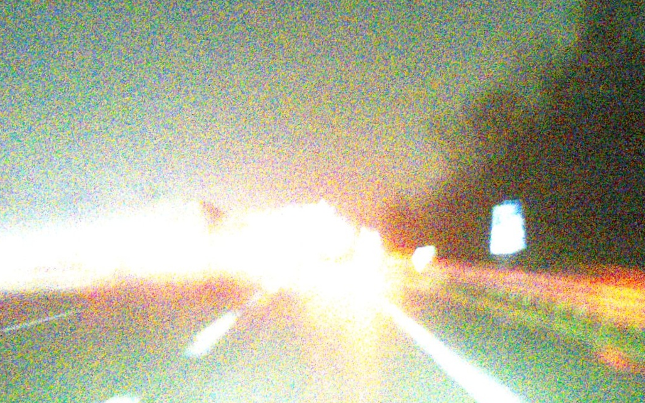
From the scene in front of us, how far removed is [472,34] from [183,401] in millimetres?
29055

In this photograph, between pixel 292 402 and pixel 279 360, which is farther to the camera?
pixel 279 360

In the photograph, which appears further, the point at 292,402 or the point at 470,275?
the point at 470,275

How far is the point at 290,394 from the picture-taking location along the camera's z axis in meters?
10.6

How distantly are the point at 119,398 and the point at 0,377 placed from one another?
2578 mm

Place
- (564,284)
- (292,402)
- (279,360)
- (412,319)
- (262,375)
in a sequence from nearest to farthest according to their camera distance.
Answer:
1. (292,402)
2. (262,375)
3. (279,360)
4. (412,319)
5. (564,284)

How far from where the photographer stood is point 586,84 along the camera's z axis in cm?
3711

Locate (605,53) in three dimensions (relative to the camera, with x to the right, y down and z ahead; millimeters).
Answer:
(11057, -5525, 39685)

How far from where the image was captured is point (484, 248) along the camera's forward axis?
1480 inches

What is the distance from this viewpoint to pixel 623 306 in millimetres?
18350

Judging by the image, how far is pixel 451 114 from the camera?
37738 millimetres

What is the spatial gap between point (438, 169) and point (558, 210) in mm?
4644

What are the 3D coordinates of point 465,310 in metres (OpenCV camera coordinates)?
(5.31, 3.88, 37.57)

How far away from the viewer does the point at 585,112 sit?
36638mm

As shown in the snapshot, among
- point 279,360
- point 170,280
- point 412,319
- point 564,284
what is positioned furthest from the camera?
point 170,280

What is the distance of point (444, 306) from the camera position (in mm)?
37640

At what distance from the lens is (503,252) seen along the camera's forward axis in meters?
37.5

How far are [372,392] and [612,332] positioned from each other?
7947mm

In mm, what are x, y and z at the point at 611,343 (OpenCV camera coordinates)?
(4914, 2304, 17064)

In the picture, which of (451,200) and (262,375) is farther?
(451,200)

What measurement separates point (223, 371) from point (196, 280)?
4067 cm

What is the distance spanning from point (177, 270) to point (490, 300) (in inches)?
817

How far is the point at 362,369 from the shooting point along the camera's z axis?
13158mm
